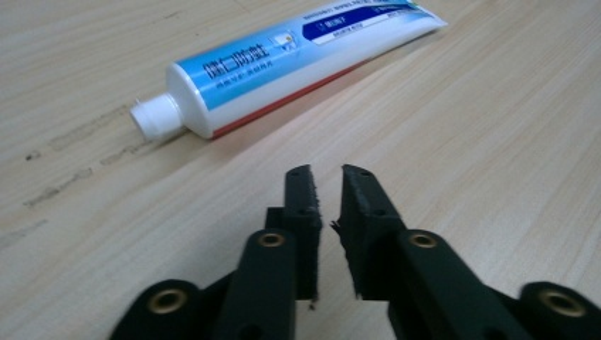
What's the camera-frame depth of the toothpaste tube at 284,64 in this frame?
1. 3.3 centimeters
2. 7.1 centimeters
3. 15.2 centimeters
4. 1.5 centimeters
3
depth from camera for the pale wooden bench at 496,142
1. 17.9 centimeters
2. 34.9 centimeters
1
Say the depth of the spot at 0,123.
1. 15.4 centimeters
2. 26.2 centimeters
1
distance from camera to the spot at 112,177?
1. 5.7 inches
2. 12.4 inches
1
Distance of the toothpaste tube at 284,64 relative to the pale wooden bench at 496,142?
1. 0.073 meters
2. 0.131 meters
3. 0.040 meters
2
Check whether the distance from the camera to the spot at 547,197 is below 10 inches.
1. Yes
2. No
1
